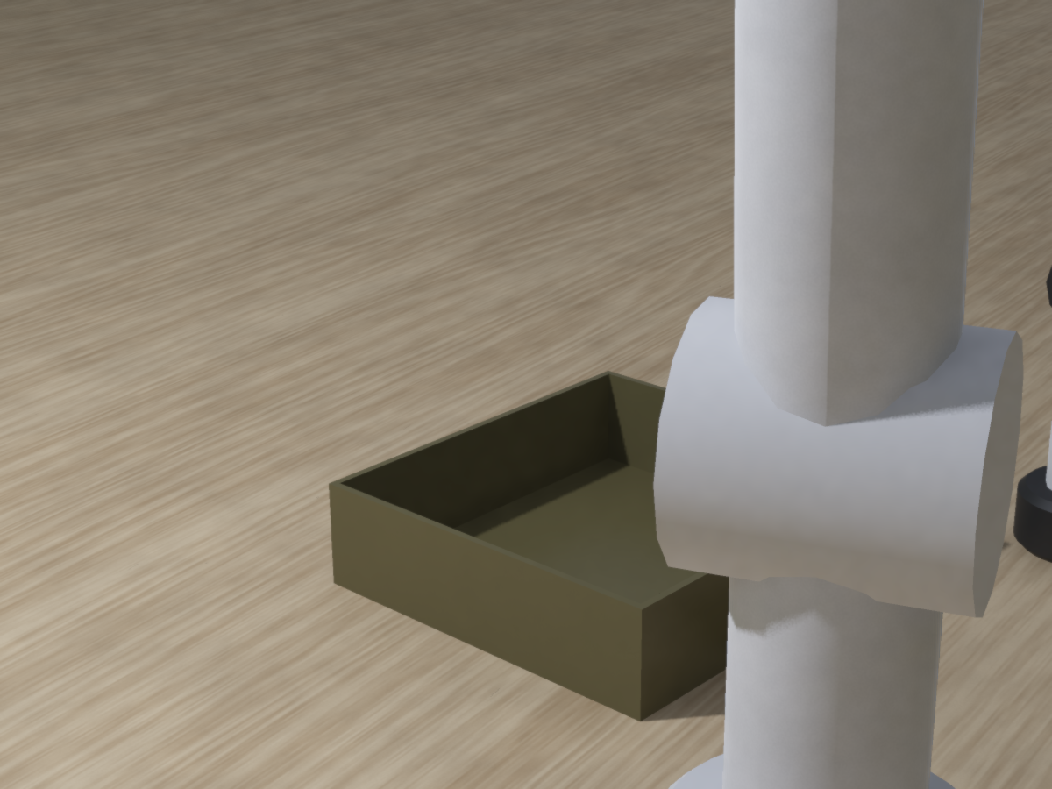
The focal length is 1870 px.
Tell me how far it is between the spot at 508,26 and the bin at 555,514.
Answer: 159.7 centimeters
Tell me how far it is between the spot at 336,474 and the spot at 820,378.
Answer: 56.5 centimeters
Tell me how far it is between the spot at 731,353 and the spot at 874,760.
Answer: 15.8 centimeters
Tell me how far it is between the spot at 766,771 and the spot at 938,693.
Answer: 23.1 centimeters
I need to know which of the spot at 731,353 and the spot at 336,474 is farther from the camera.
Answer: The spot at 336,474
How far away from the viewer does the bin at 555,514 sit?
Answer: 107.4 centimeters
